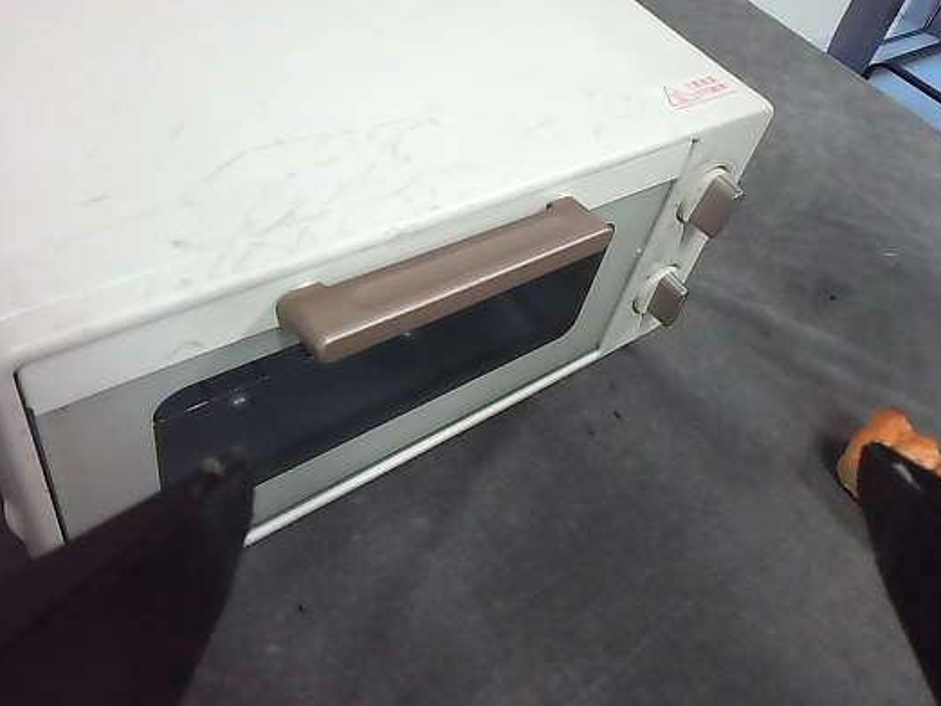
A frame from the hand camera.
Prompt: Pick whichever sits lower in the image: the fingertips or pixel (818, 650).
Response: Pixel (818, 650)

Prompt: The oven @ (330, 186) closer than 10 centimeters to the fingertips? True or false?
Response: False

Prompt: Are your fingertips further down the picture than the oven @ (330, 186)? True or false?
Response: True

